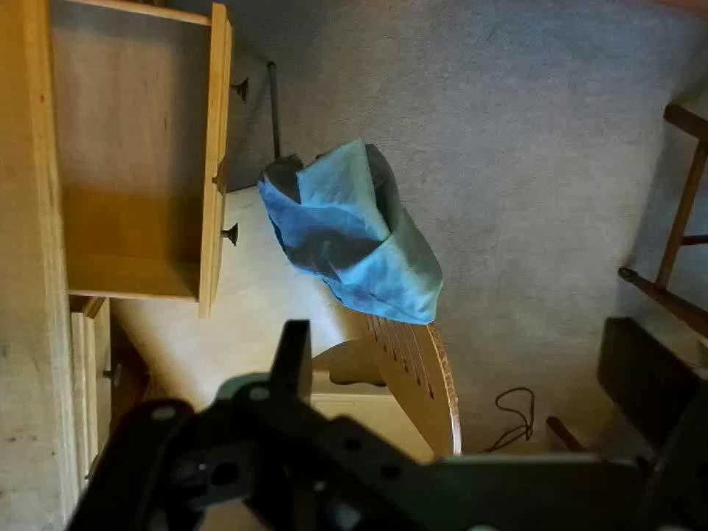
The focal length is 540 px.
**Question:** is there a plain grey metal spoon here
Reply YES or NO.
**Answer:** NO

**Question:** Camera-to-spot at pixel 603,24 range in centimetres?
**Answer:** about 132.1cm

